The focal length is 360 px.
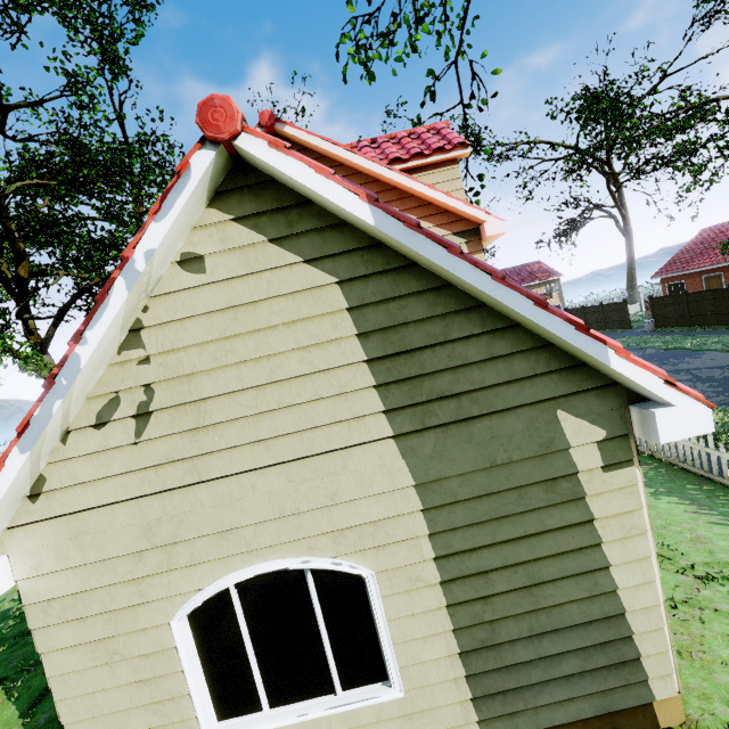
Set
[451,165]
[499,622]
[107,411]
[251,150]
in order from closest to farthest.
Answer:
[251,150]
[107,411]
[499,622]
[451,165]

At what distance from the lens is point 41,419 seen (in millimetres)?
3037

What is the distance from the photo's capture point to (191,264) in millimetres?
3271

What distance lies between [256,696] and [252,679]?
19cm

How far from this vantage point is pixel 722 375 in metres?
14.6

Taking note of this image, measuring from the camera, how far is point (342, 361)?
336cm

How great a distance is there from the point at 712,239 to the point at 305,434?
42.9 metres

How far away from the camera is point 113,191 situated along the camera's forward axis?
2033cm

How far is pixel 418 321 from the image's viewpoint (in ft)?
11.0

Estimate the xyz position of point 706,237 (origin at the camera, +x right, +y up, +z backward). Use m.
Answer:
(30.43, 11.29, -32.41)

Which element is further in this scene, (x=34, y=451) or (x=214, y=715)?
(x=214, y=715)

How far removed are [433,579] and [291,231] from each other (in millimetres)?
3520

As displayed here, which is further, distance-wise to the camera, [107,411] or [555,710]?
[555,710]

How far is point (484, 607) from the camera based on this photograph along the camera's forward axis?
355 centimetres

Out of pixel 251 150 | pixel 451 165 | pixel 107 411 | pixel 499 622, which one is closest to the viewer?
pixel 251 150

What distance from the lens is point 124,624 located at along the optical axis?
3.47 metres

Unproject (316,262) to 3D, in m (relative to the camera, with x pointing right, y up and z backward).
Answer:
(-0.44, 0.92, -3.30)

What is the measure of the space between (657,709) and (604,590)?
1.44m

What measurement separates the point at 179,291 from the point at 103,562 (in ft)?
8.69

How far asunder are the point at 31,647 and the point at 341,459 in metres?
9.14

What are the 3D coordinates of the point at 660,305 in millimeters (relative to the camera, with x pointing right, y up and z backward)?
(22288, 4423, -27484)

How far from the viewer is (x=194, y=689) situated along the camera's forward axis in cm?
354
